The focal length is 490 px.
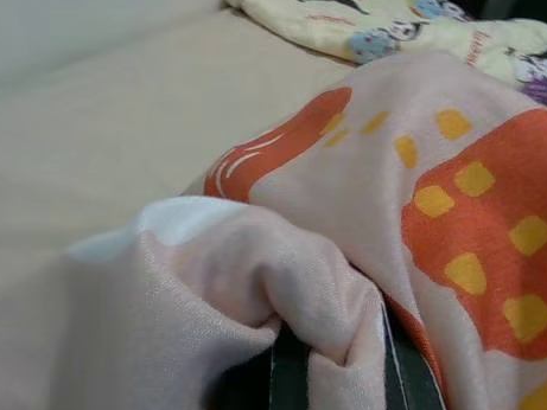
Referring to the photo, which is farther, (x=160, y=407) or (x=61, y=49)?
(x=61, y=49)

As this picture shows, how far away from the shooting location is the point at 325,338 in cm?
6.9

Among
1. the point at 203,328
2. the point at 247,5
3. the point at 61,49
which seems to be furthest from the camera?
the point at 247,5

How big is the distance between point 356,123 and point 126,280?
0.261ft

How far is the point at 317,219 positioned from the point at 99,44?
2.935 ft

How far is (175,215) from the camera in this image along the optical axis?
84 mm

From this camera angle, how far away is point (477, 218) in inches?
4.16

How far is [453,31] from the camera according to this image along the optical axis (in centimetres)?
108.7

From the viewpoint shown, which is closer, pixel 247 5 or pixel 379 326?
pixel 379 326

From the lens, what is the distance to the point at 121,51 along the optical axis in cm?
89.6

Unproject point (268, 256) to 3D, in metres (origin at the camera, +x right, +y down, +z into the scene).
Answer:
(-0.001, 0.008, 0.072)

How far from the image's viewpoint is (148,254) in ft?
0.236

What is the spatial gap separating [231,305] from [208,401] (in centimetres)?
1.4

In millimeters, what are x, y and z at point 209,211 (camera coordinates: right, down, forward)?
(-11, 1, 85)

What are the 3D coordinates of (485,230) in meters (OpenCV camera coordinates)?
(0.046, 0.005, 0.104)

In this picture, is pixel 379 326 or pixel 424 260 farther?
pixel 424 260

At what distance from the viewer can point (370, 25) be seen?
3.698 feet

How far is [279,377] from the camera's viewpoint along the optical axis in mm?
69

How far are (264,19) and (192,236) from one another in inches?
42.21

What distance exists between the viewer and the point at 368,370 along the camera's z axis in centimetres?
6.4

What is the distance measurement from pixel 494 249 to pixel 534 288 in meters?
0.011

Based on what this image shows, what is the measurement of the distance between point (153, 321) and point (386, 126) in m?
0.081

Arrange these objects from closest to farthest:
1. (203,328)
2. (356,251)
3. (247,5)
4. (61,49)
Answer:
(203,328), (356,251), (61,49), (247,5)
